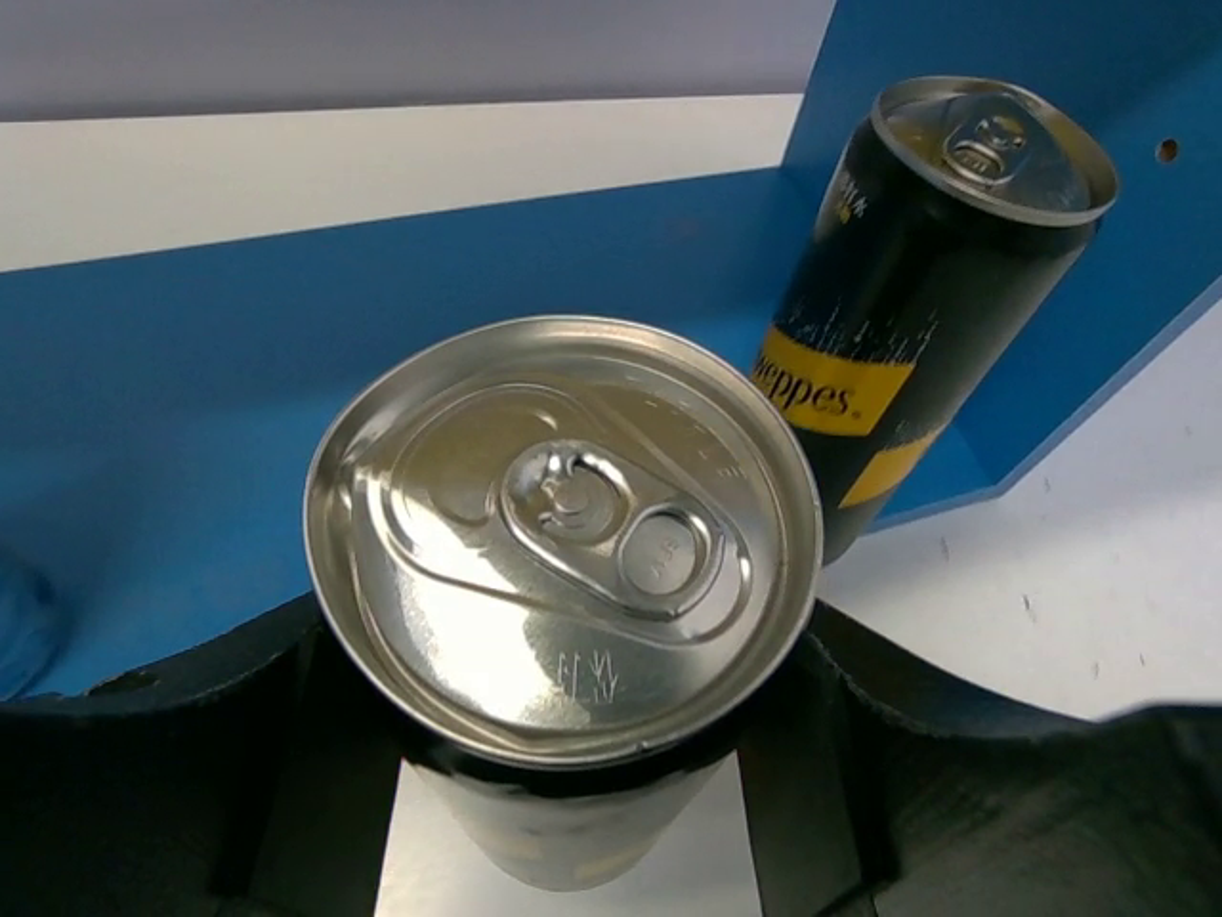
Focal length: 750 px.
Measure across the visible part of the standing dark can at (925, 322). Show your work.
Real span: about 5.4 cm
Edges: (813, 234), (987, 371)
Span in the image = sqrt((987 - 813)^2 + (371 - 234)^2) = 221 px
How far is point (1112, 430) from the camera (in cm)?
32.9
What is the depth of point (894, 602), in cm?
27.2
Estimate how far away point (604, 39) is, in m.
0.398
